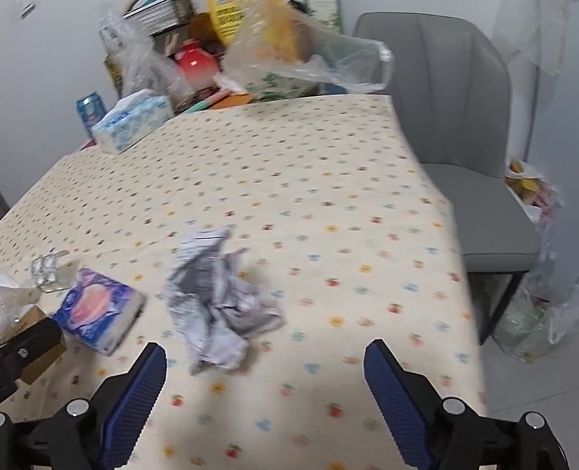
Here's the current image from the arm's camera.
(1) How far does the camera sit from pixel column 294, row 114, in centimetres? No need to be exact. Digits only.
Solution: 46
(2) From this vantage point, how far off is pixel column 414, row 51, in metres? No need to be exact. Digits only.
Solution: 0.73
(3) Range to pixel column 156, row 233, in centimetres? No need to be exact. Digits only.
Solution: 28
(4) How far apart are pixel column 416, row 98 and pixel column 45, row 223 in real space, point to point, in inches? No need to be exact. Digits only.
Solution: 36
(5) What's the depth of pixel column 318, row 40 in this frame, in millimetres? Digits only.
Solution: 465
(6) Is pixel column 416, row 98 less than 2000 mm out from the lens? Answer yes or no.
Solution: yes
